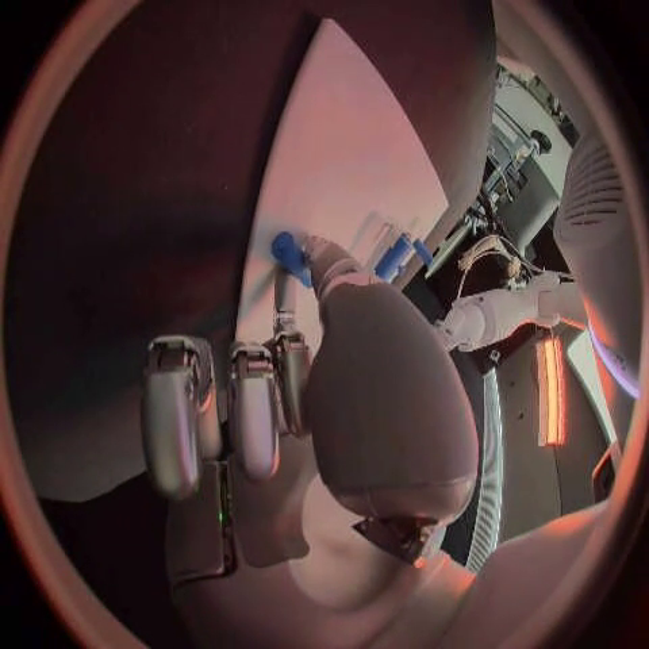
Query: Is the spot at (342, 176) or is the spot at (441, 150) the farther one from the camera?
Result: The spot at (441, 150).
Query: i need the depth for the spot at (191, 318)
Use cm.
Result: The camera is 10.5 cm from the spot at (191, 318).
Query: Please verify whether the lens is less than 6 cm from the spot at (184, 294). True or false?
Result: false
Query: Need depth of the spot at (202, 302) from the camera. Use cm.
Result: 10.3 cm, roughly.
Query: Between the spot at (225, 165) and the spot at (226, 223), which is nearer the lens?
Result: The spot at (225, 165), I think.
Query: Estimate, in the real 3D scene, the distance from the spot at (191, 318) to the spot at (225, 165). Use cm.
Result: Around 8.2 cm.
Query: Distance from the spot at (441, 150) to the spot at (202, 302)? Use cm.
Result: Close to 25.5 cm.
